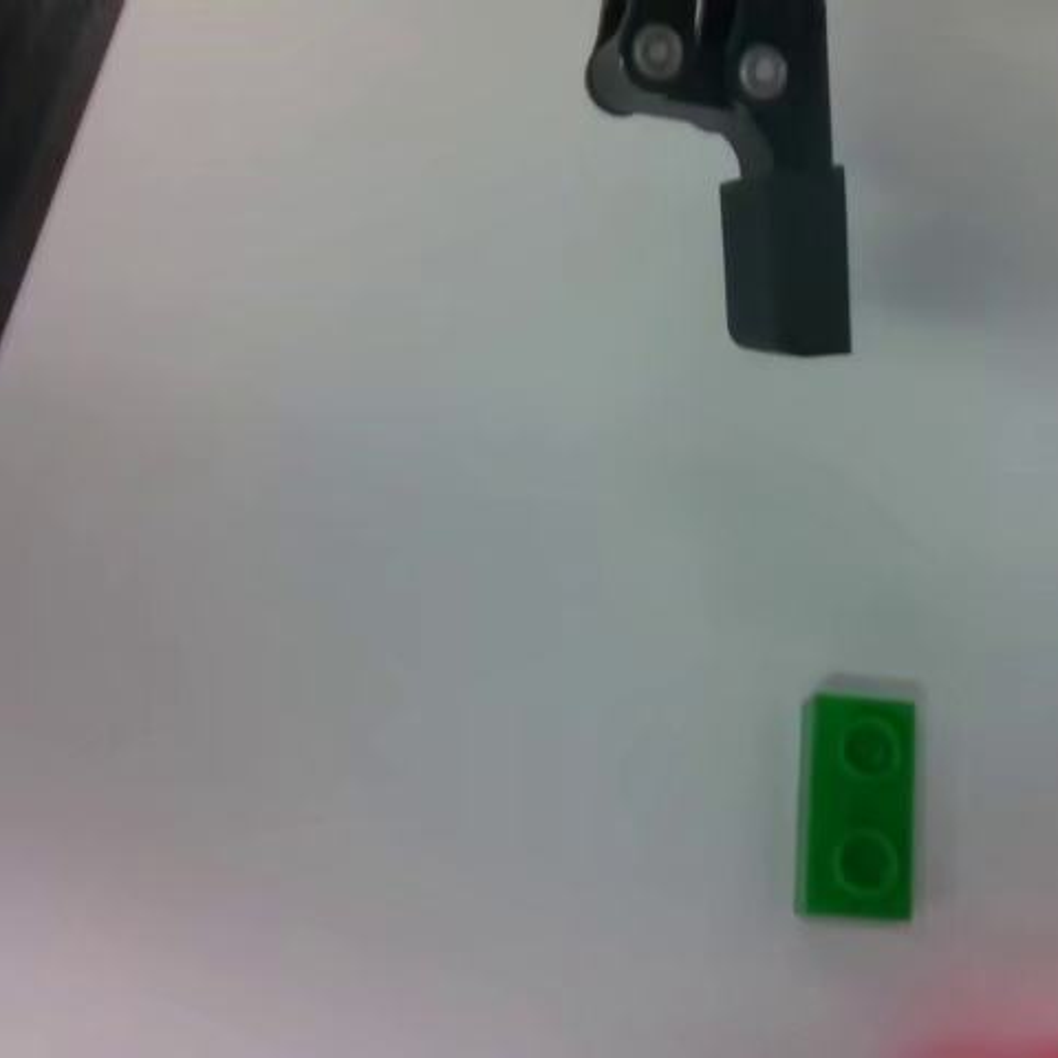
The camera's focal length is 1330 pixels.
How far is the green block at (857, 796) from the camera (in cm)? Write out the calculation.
Real size ≈ 3.6 cm
Opposite edges: (854, 919), (861, 677)
Size in pixels = √((861 - 854)² + (919 - 677)²) = 242 px
Distance = focal length · real size / size in pixels = 1330 · 3.6 / 242 = 19.8 cm
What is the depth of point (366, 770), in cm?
19.8
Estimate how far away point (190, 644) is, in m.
0.20
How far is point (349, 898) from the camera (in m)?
0.19
